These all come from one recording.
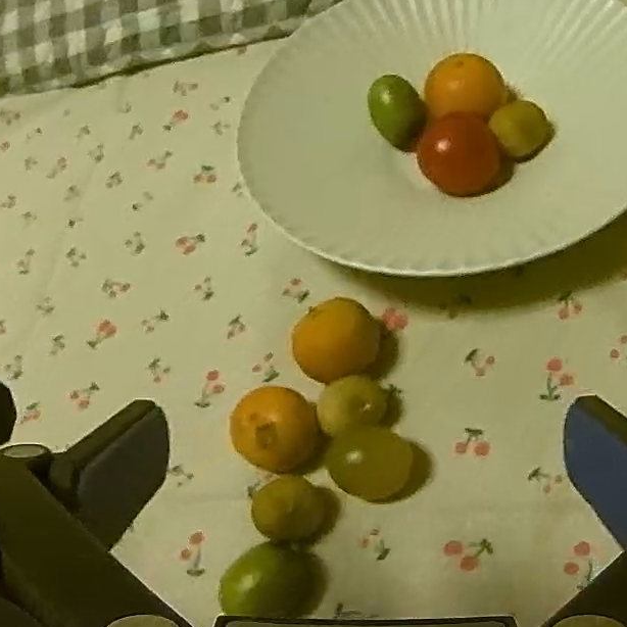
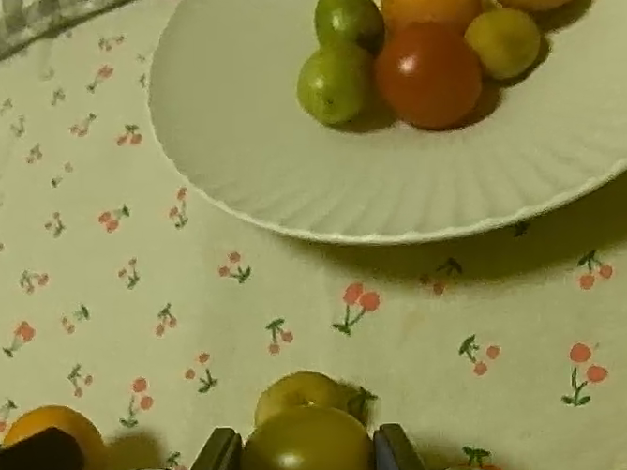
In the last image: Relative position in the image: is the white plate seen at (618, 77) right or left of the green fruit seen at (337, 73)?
Right.
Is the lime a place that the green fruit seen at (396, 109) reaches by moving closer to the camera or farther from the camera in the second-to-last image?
Closer.
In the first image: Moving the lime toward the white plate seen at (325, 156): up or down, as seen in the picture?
Up.
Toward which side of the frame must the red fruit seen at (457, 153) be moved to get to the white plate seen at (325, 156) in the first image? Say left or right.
Left.
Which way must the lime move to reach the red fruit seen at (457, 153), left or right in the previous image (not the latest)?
Right.
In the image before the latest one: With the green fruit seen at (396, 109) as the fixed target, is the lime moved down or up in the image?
Up.
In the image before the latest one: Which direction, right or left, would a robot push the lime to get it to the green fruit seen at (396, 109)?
Right.
